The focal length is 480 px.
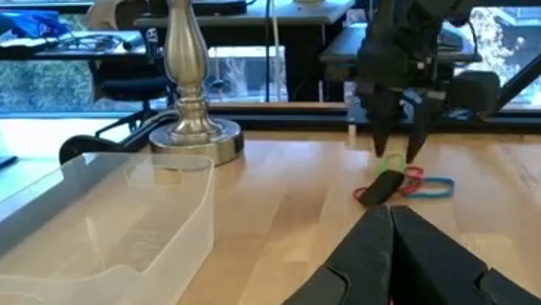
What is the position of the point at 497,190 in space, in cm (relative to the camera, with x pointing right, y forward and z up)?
(26.4, 52.7, -4.4)

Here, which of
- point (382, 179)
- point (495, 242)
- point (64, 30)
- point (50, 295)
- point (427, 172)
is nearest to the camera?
point (50, 295)

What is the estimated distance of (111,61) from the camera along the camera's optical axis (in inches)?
92.80

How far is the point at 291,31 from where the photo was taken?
1.130 m

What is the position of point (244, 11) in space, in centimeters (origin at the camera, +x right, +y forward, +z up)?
(-6.7, 134.2, 39.1)

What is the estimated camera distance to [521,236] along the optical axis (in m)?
0.432

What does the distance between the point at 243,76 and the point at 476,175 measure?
6.789ft

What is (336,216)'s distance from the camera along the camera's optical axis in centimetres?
50.0

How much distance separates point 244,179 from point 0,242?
256mm

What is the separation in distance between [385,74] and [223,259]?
9.11 inches

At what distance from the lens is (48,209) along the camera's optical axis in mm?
537

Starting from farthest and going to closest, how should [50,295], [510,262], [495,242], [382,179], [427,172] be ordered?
[427,172]
[382,179]
[495,242]
[510,262]
[50,295]

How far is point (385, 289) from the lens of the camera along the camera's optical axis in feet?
0.217

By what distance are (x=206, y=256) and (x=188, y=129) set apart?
26.1 cm

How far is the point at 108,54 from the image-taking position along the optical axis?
227.8 cm

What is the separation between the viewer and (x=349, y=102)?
81.8 cm

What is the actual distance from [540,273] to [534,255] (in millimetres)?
29

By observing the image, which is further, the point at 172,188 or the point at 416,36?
the point at 172,188

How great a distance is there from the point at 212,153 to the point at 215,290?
11.03 inches

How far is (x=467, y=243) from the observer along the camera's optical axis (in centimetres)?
42.9

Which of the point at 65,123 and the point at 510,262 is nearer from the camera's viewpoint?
the point at 510,262

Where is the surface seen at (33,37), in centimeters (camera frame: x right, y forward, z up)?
(-116.0, 252.8, 56.9)

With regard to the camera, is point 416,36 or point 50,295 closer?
point 50,295
